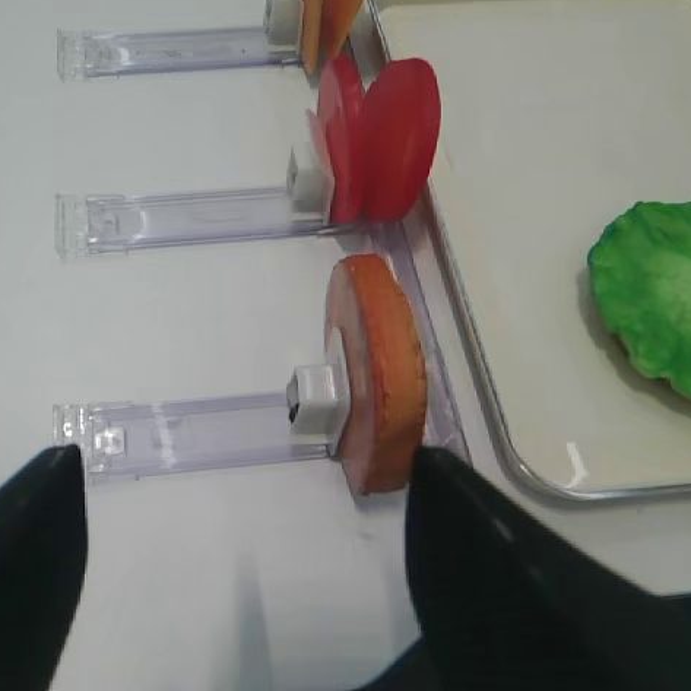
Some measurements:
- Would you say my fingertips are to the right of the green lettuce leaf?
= No.
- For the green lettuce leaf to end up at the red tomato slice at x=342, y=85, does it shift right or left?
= left
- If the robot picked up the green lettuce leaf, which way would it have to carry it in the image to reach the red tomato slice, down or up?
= up
